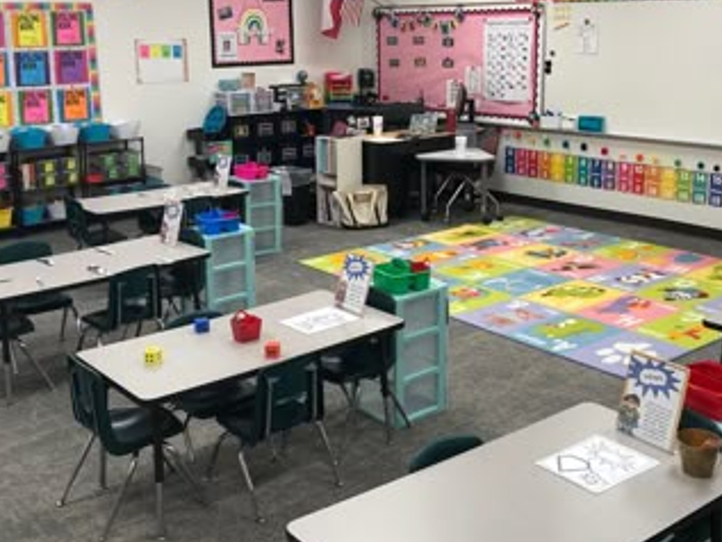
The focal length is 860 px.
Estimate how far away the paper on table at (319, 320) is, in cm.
439.8
